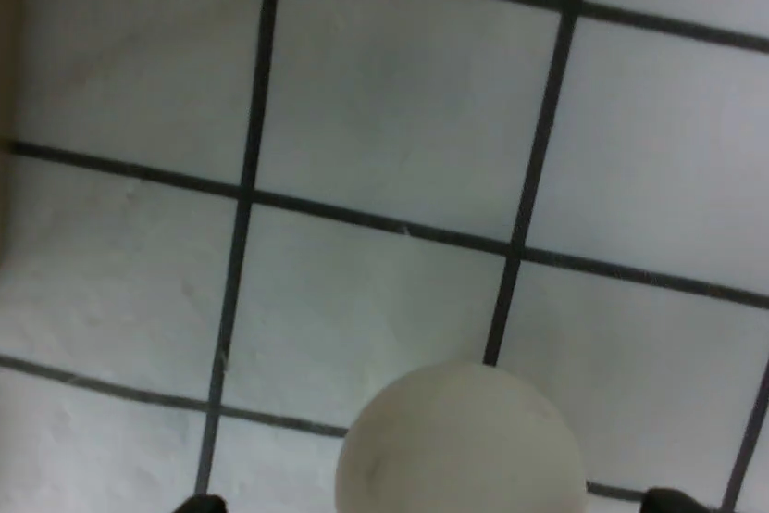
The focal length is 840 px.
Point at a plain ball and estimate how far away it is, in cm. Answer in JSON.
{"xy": [460, 478], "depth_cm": 12.1}
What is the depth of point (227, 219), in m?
0.15
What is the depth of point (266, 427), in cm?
15.8
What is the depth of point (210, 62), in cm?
14.4
